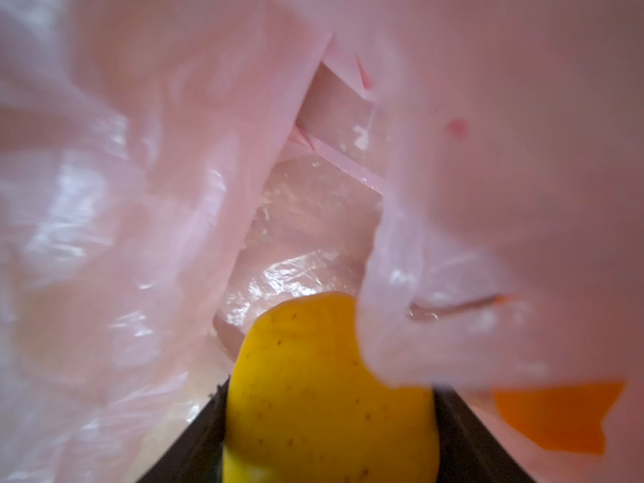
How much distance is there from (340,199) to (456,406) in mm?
132

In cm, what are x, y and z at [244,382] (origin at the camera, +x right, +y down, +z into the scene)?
(-2.1, 3.6, 7.7)

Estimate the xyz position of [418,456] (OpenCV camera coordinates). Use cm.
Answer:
(2.4, 4.9, 6.7)

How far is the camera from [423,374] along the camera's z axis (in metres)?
0.085

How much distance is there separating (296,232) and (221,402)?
0.119m

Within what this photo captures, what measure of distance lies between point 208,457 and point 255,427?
0.014 metres

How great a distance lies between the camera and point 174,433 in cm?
13.7

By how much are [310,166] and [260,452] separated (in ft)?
0.506

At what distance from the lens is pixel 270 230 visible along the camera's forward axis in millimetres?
191

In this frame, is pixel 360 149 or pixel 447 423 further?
pixel 360 149

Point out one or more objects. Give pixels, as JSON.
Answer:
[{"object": "yellow fruit", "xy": [313, 376]}, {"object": "bag", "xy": [125, 209]}]

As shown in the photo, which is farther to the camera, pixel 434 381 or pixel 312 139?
pixel 312 139

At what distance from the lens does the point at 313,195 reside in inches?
7.37

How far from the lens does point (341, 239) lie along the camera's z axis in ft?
0.602

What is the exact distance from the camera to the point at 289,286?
0.619 ft

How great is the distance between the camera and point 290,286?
18.9 centimetres

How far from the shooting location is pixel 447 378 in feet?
0.452
